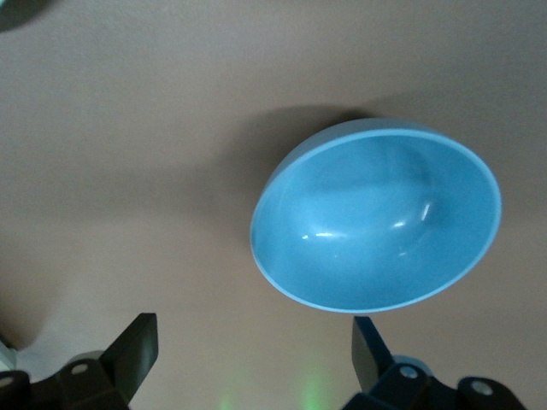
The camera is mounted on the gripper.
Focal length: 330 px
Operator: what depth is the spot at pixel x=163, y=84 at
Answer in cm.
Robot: 19.0 cm
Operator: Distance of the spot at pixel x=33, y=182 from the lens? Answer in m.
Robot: 0.236 m
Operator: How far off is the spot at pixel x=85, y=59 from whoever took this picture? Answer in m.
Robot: 0.183 m
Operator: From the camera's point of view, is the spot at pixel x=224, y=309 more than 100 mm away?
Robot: yes
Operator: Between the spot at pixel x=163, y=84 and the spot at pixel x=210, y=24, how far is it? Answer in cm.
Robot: 4.4 cm
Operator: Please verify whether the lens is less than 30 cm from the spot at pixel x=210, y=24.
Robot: yes
